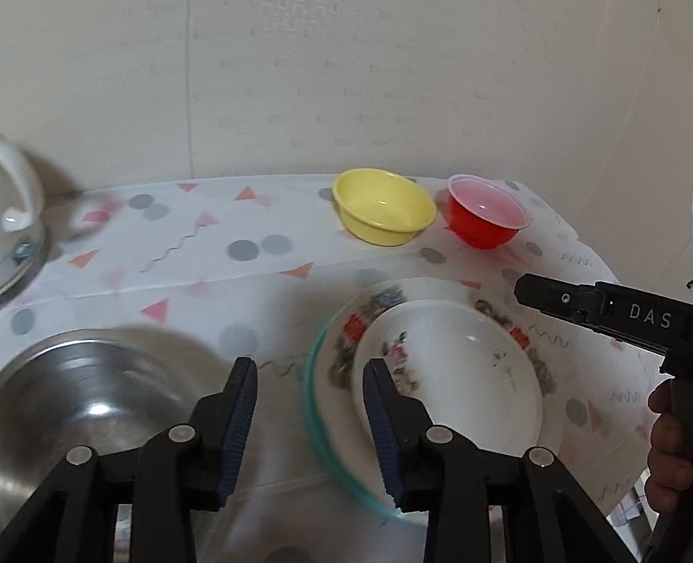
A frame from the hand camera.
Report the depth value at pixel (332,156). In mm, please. 470 mm
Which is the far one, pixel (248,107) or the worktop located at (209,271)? Pixel (248,107)
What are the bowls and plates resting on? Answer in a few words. A table with a patterned white cover
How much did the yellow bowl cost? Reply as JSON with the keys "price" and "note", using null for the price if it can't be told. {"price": null, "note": "The photo doesn't show what the yellow bowl cost."}
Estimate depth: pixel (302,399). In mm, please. 241 mm
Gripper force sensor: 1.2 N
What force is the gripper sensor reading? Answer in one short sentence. The gripper force sensor reads 1.2 N.
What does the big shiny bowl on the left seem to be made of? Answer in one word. Metal
